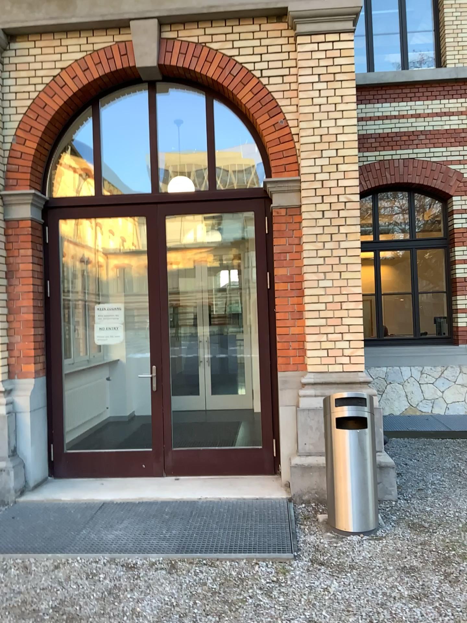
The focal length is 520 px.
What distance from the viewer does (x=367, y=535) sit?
3.76m

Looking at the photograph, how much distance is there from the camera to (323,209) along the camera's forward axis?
15.5ft

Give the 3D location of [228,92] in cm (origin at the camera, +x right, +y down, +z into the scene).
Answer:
(-4, -204, 498)

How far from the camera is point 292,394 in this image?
15.5 feet

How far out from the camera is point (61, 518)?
162 inches

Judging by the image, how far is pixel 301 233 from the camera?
475 centimetres

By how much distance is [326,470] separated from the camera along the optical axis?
4.52 m

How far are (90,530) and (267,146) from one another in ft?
12.0

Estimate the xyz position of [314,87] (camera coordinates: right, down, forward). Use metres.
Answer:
(0.74, -1.99, 4.75)

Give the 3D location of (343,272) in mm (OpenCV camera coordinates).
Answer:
(999, -290, 4695)

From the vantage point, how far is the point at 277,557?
11.3 feet

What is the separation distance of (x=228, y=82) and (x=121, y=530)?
13.2ft

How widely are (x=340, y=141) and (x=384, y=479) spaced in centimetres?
308

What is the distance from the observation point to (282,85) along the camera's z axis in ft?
16.0

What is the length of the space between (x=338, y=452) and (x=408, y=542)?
757mm

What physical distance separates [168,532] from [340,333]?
221cm

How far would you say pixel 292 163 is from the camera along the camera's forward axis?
190 inches
